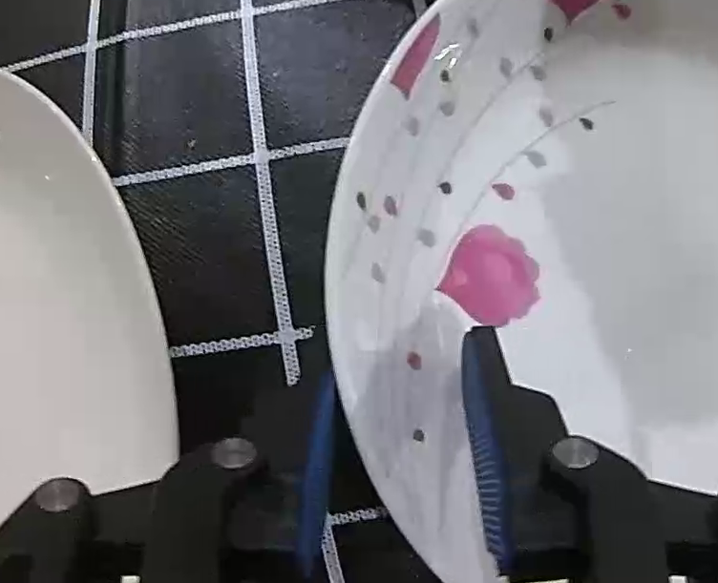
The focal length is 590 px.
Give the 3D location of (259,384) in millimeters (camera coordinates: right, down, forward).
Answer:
(-25, 24, 144)

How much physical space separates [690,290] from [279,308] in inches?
4.21

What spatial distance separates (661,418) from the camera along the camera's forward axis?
0.434 ft

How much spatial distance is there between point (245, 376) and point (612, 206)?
0.337 ft

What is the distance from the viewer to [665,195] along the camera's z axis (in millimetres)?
139

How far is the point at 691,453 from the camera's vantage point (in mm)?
130

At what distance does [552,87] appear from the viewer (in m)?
0.140

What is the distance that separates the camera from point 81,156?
0.115 meters

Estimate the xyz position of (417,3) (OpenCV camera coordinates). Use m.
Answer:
(0.017, -0.085, 0.158)

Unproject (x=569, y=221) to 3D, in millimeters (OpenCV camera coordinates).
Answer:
(53, -16, 139)

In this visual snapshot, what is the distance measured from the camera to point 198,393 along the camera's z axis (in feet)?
0.471

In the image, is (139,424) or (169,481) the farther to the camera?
(139,424)

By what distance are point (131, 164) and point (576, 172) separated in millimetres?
121

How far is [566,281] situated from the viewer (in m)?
0.138

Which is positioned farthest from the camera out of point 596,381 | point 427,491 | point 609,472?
point 596,381

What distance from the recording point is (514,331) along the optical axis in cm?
13.5

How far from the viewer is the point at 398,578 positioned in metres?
0.136

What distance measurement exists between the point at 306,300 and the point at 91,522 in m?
0.086

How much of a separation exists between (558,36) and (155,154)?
11.5cm

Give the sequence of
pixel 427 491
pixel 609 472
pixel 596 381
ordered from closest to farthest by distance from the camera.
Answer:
pixel 609 472, pixel 427 491, pixel 596 381

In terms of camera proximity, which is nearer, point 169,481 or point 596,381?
point 169,481

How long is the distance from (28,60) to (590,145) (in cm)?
17.5

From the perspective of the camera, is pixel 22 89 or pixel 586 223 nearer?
pixel 22 89
